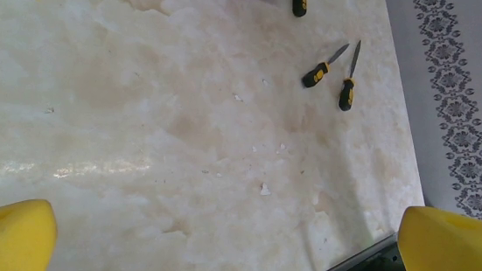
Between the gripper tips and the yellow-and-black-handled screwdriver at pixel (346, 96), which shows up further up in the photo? the yellow-and-black-handled screwdriver at pixel (346, 96)
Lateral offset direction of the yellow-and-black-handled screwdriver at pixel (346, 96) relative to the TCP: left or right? right
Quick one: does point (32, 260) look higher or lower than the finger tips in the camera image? lower
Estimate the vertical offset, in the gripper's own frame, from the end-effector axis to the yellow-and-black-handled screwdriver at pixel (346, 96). 0.142 meters down
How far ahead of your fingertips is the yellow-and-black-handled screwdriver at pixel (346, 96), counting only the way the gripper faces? approx. 0.367 meters
